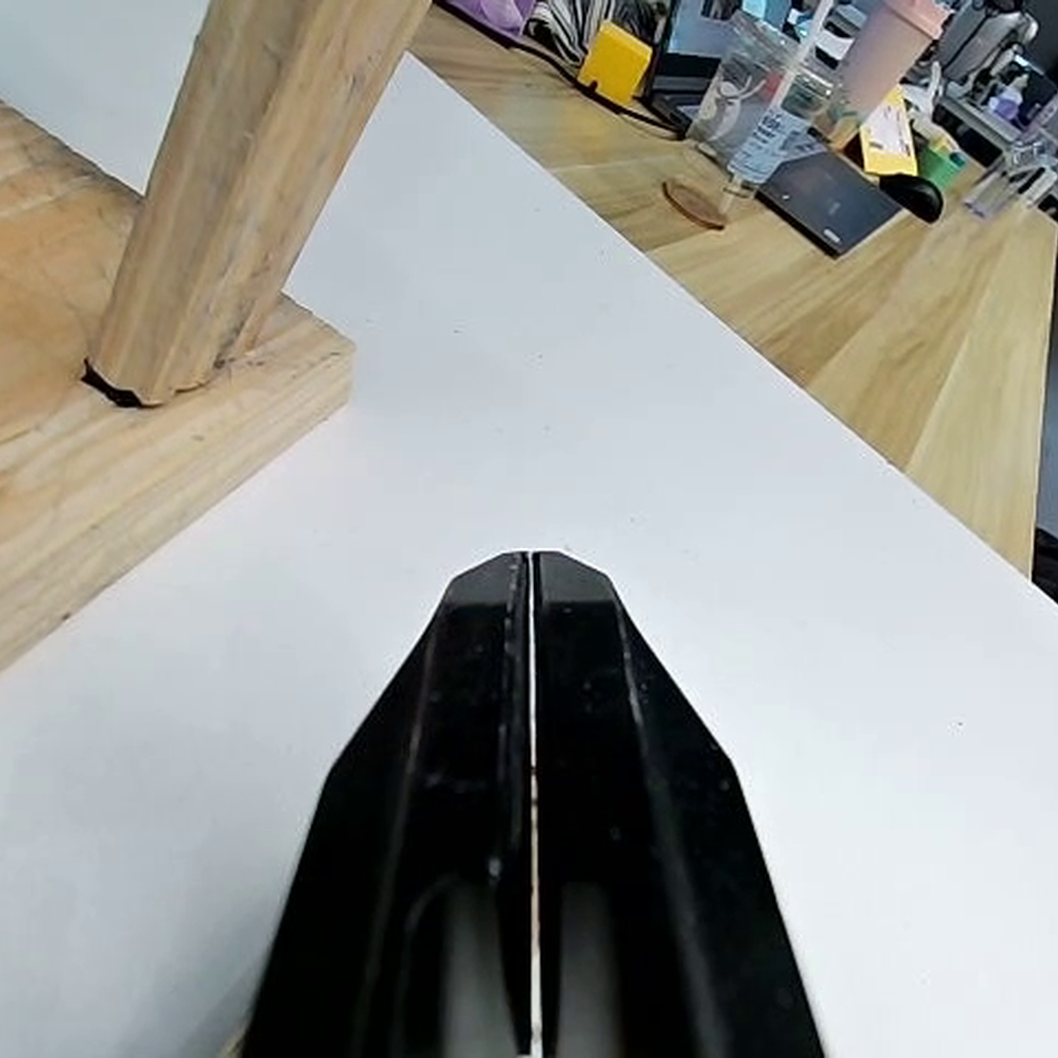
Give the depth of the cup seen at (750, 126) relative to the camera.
approximately 52.4 cm
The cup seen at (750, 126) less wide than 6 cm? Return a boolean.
false
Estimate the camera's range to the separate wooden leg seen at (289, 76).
approximately 11.9 cm
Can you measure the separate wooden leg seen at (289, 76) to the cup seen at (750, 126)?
approximately 52.4 cm
